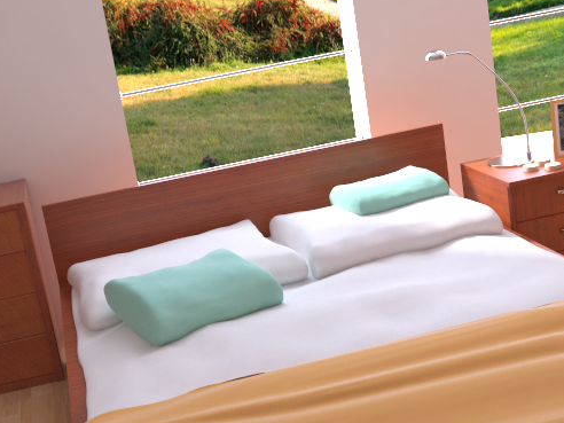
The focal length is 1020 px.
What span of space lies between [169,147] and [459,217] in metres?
2.93

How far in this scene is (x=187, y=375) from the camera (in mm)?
2423

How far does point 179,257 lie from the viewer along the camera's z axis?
10.3 feet

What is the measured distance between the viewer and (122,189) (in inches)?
134

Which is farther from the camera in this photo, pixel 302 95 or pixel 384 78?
pixel 302 95

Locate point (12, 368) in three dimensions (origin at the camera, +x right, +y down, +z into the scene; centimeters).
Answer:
(-89, 52, 329)

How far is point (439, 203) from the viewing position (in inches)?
127

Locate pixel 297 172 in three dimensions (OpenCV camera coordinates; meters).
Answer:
(0.05, -0.14, 3.55)

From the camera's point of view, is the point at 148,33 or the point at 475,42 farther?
the point at 148,33

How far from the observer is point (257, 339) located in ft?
8.42

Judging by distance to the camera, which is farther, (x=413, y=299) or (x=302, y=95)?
(x=302, y=95)

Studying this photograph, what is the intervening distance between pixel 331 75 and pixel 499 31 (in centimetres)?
97

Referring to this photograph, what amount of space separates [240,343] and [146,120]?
3.33 m

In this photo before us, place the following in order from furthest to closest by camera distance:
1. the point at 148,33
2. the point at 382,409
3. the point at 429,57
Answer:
the point at 148,33 > the point at 429,57 > the point at 382,409

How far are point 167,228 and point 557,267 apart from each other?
1339 millimetres

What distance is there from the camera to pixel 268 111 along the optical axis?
232 inches

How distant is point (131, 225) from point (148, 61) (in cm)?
239

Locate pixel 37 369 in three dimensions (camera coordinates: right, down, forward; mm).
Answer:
(-811, 524, 3315)

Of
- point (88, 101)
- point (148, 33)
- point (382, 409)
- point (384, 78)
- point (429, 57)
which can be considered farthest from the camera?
point (148, 33)

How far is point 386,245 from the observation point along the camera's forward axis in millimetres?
3056

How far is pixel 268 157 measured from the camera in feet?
12.7

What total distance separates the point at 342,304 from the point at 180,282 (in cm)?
44

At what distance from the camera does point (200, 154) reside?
5.84 metres
